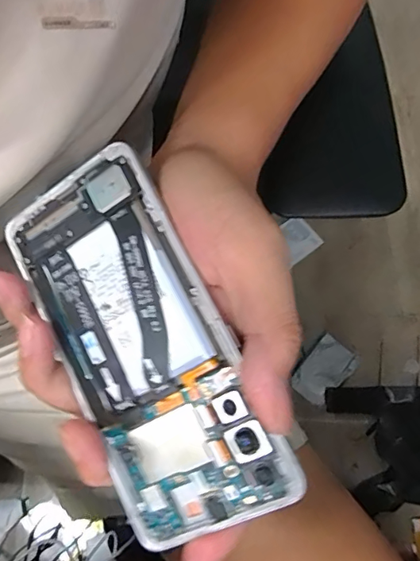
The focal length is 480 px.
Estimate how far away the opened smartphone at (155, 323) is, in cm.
19.4
